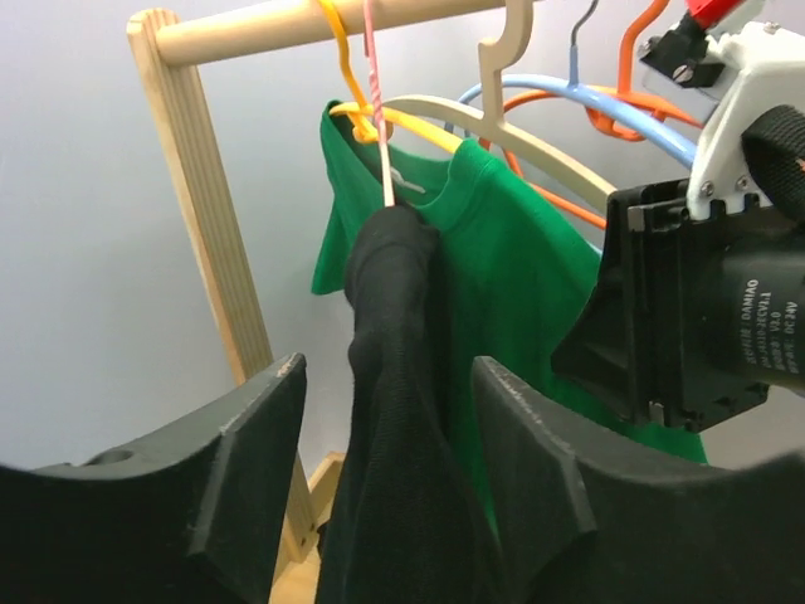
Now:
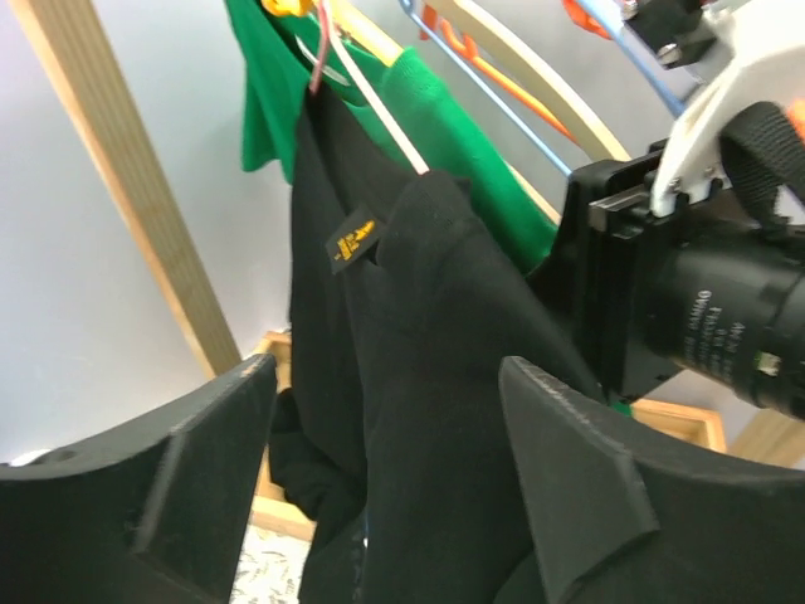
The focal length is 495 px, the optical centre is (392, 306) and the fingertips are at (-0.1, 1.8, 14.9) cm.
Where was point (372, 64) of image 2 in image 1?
[441, 166]
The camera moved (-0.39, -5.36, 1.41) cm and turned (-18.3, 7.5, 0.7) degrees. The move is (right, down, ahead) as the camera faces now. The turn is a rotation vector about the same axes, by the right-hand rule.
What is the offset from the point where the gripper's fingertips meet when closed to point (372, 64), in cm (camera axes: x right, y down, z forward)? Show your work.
Match in image 1: (441, 166)
Lens distortion: small
Corrected for the turn = (441, 166) rotated by (18.3, -7.5, -0.7) degrees = (375, -28)
Shift in y = -28 − 64 = -92 px
Pixels from centre = -28 − 306 = -334 px
Depth = (focal length × move down − pixels from centre × move ahead) / shift = (495 × (-5.36) − (-334) × 1.41) / (-92) = (-2653.2 − (-470.94)) / (-92) = -2182.26 / (-92) = 23.7 cm
Right of the camera = (x − centre x) × depth / focal length = (372 − 392) × 23.7 / 495 = -1.0 cm
Down from the camera = (y − centre y) × depth / focal length = (64 − 306) × 23.7 / 495 = -11.6 cm
Offset = (right, down, depth) − fingertips = (-1.0, -11.6, 23.7) − (-0.1, 1.8, 14.9) = (-0.9, -13.4, 8.8) cm
Between the fingers? no
